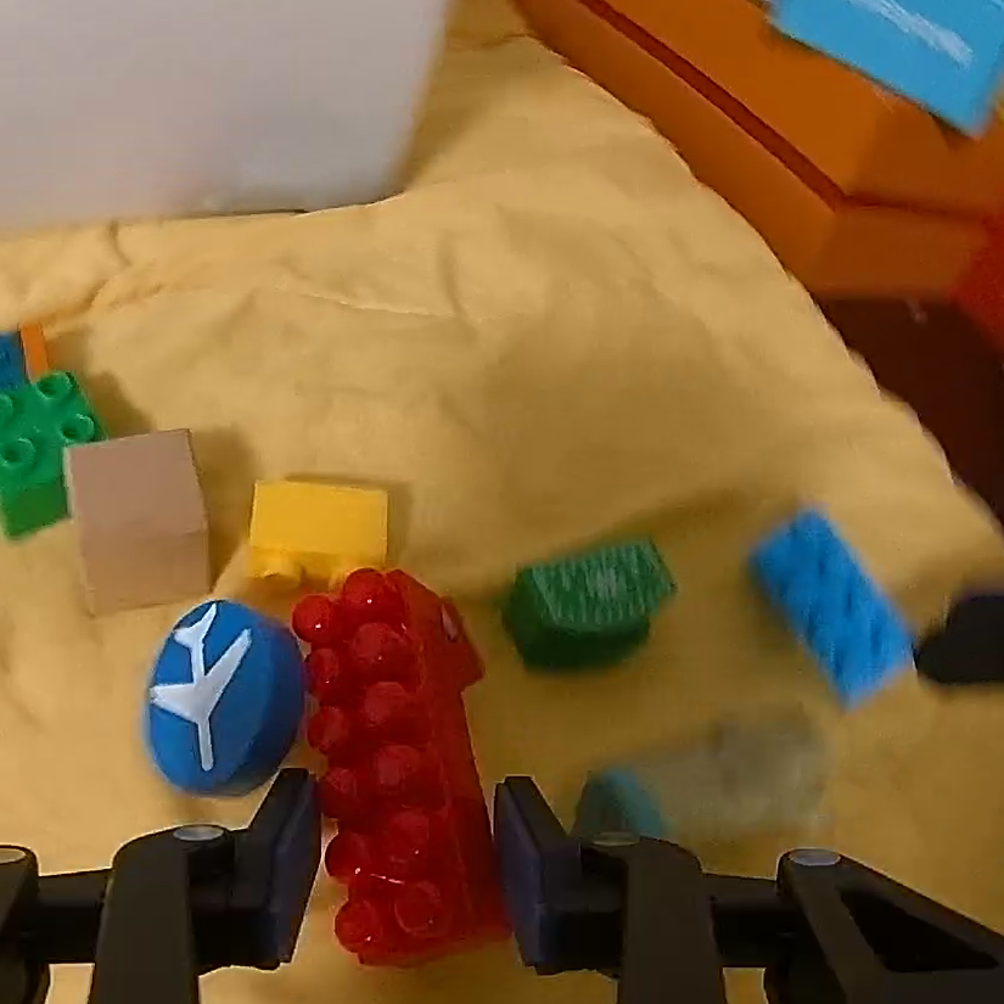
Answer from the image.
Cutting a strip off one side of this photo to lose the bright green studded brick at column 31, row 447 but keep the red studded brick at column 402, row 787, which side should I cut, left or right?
left
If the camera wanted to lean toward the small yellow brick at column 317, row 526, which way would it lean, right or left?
left
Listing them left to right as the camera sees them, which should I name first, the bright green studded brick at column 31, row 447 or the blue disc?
the bright green studded brick
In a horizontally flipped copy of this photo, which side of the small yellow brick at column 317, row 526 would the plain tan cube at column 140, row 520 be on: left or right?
right
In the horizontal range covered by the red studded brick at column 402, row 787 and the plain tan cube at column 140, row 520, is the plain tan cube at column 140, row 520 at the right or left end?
left
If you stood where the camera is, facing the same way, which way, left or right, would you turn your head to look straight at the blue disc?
left
